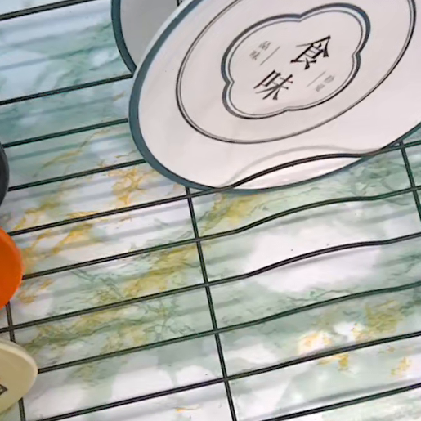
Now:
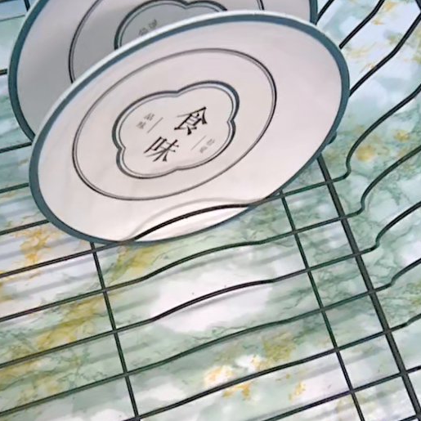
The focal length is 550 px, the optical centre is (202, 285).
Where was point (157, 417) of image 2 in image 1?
[246, 379]
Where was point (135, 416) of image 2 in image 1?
[223, 376]
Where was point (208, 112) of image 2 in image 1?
[332, 42]
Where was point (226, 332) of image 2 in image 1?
[326, 295]
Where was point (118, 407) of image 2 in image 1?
[205, 365]
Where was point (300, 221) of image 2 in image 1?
[419, 177]
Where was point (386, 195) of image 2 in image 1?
out of view
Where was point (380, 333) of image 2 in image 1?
out of view
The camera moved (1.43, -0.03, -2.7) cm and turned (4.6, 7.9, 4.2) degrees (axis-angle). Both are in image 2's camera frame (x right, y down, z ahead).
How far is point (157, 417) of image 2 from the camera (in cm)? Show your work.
Match in image 1: (246, 379)
Lens distortion: small, but non-square pixels can throw off triangulation
Depth ≈ 35.1 cm
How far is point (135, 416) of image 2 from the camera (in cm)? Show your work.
Match in image 1: (223, 376)
Lens distortion: small, but non-square pixels can throw off triangulation
Depth ≈ 34.2 cm
